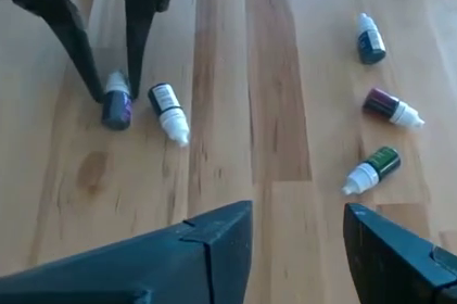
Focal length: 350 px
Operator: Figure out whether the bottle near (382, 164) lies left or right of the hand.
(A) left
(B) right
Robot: (B)
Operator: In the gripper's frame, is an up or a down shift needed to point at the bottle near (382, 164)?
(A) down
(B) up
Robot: (A)
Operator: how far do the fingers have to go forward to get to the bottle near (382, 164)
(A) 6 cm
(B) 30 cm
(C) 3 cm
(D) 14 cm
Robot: (D)
